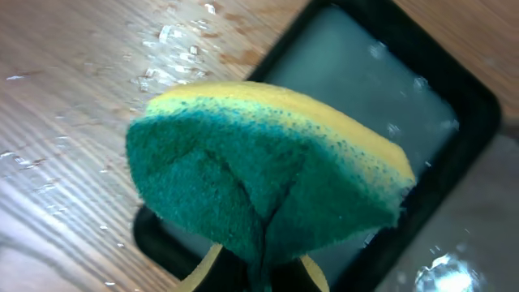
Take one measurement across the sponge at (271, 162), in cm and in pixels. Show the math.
Actual span ≈ 4.8 cm
Opposite edges: (214, 241), (316, 101)
Span in the image = √((316 − 214)² + (241 − 101)²) = 173 px
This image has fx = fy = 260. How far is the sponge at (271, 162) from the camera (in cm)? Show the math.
Depth = focal length × actual span ÷ span in the image = 260 × 4.8 ÷ 173 = 7.2 cm
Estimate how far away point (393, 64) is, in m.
0.24
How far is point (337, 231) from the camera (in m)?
0.06
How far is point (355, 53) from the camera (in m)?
0.24
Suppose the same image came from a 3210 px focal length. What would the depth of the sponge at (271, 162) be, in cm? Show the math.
Depth = focal length × actual span ÷ span in the image = 3210 × 4.8 ÷ 173 = 89.1 cm
